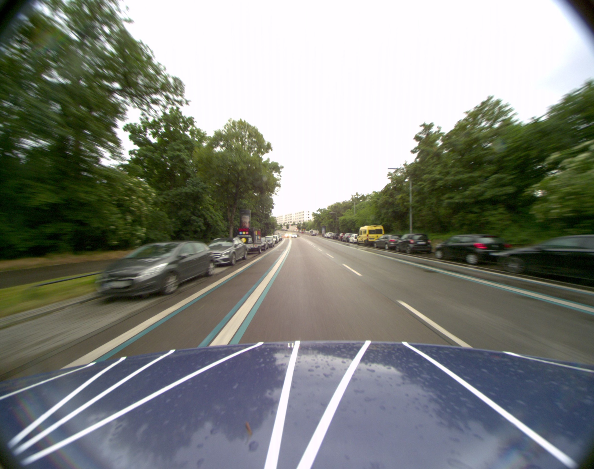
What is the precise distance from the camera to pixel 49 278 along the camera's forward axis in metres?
8.13

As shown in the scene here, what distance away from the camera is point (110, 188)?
13.3 meters

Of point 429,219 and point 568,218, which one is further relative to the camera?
point 429,219

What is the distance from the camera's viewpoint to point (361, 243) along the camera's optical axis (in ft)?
91.4

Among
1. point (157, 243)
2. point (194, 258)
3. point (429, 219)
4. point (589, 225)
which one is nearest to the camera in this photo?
point (194, 258)

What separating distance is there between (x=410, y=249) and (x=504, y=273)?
7378 mm

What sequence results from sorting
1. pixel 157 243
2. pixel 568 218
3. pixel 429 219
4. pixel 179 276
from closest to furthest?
pixel 179 276
pixel 568 218
pixel 157 243
pixel 429 219

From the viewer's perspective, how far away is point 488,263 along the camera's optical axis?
10.5 metres

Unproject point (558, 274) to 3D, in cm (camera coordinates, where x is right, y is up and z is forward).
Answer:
(786, -112, 628)

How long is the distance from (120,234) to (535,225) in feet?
82.0

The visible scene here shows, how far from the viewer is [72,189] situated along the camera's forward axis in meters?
9.80

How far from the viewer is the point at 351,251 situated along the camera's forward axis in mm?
18030

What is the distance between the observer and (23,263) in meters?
8.80

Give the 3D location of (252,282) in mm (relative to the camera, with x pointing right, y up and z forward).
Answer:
(-1650, -1639, 7550)

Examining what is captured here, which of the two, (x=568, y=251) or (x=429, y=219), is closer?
(x=568, y=251)

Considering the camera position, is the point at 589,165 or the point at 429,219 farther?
the point at 429,219

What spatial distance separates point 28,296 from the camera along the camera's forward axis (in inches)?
219

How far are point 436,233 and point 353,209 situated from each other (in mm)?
35031

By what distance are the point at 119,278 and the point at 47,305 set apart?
5.95 feet

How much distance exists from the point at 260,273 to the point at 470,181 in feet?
51.3

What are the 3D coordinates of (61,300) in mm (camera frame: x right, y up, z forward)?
(-5970, -1607, 5252)

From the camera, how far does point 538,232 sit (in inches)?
450

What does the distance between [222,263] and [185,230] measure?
53.8 ft
